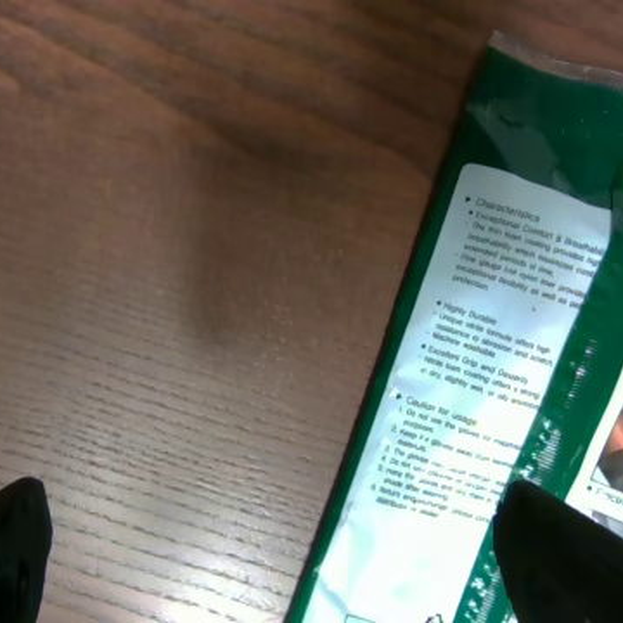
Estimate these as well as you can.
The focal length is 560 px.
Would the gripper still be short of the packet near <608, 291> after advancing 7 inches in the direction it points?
No
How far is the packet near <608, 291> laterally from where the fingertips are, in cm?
10.9 centimeters to the right
